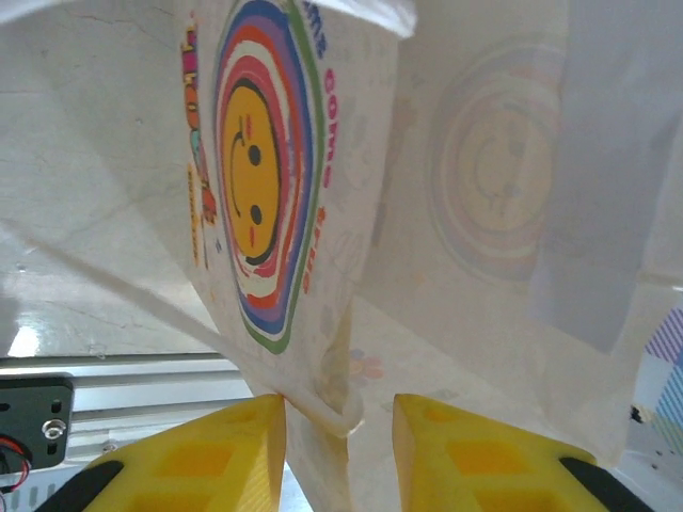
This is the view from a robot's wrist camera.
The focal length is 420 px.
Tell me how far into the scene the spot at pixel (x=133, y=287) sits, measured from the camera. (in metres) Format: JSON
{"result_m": 0.313}
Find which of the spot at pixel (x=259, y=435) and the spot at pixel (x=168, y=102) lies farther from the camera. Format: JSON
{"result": "spot at pixel (x=168, y=102)"}
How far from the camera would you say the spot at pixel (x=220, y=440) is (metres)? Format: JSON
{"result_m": 0.070}
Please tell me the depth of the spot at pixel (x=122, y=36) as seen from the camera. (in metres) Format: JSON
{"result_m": 0.265}
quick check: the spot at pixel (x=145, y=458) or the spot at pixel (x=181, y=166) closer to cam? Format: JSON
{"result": "spot at pixel (x=145, y=458)"}
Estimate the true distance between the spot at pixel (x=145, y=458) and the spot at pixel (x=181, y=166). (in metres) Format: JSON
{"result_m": 0.272}
